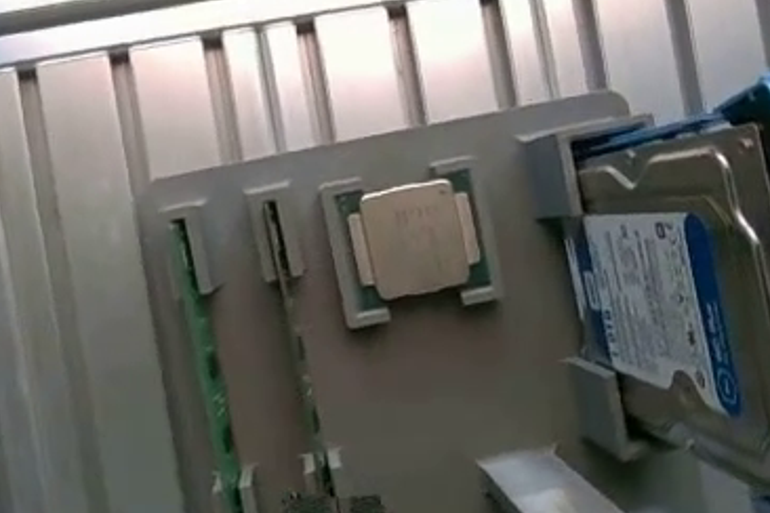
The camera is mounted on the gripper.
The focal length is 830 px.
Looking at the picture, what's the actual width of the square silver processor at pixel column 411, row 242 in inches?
1.9 inches
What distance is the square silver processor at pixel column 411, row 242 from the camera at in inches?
13.0 inches
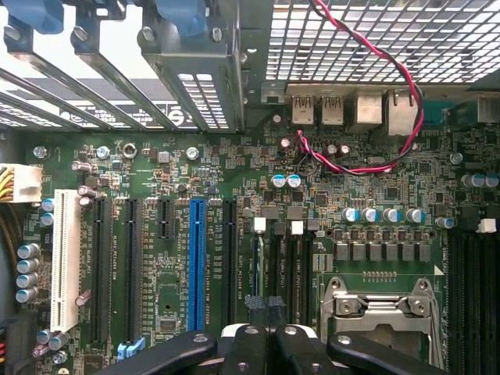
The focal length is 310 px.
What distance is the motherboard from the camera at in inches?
7.8 inches
